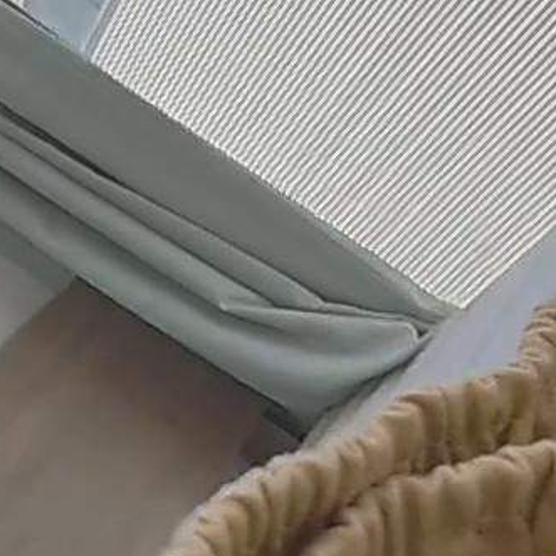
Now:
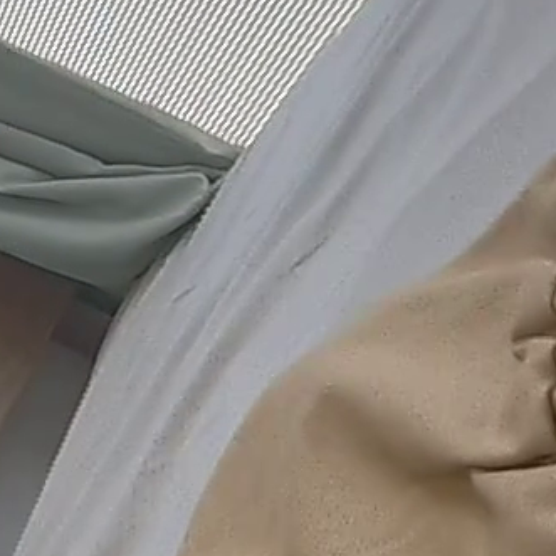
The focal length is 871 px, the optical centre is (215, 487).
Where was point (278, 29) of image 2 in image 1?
[499, 199]
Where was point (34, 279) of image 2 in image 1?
[234, 394]
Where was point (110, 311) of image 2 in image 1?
[291, 429]
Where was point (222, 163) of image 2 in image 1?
[432, 318]
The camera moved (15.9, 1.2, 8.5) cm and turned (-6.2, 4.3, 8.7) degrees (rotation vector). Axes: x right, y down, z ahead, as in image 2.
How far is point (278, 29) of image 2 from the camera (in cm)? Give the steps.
In image 1: (499, 199)
Lens distortion: too large to triangulate
Depth ~ 104.7 cm
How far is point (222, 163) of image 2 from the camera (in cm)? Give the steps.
In image 1: (432, 318)
Lens distortion: too large to triangulate
Depth ~ 114.7 cm
